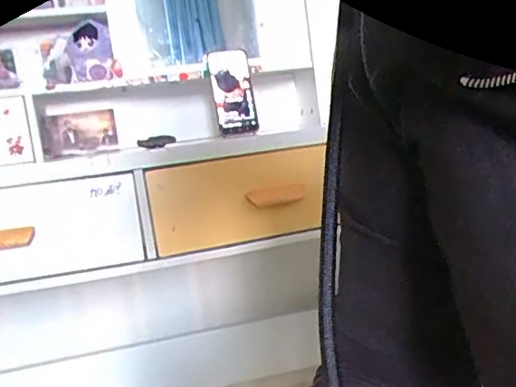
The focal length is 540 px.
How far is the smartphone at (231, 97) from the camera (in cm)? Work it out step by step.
Edges: (223, 50), (237, 132)
Real size across the view ≈ 15.3 cm
Size in the image = √((237 − 223)² + (132 − 50)²) = 83 px
Depth = focal length × real size / size in the image = 540 × 15.3 / 83 = 99.5 cm
